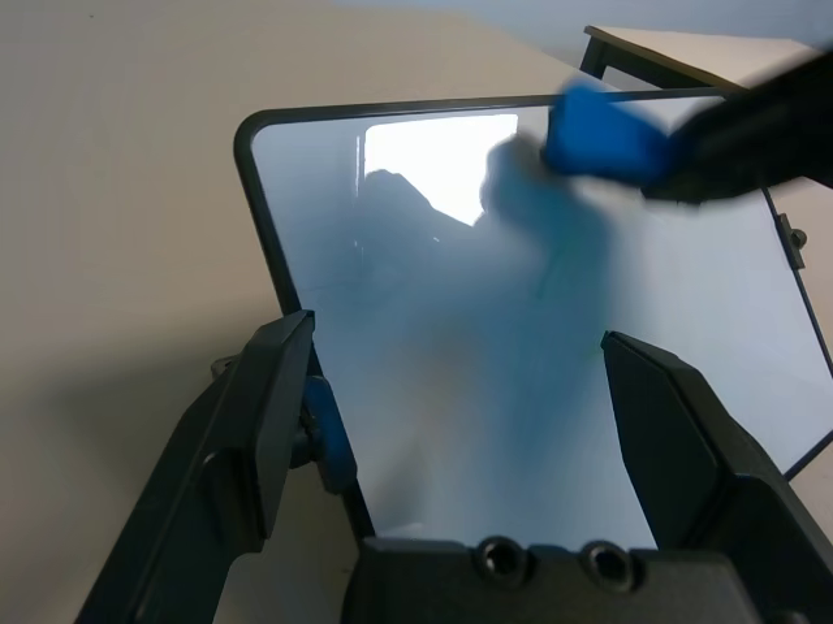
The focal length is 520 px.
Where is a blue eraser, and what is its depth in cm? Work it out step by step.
Position in the image: (596, 139)
Opposite edges: (550, 125), (676, 150)
Apparent size = sqrt((676 - 550)^2 + (150 - 125)^2) = 128 px
Actual size: about 3.4 cm
Distance = focal length * actual size / apparent size = 520 * 3.4 / 128 = 13.8 cm
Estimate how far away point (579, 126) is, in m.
0.14
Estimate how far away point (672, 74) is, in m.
0.67
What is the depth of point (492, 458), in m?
0.12
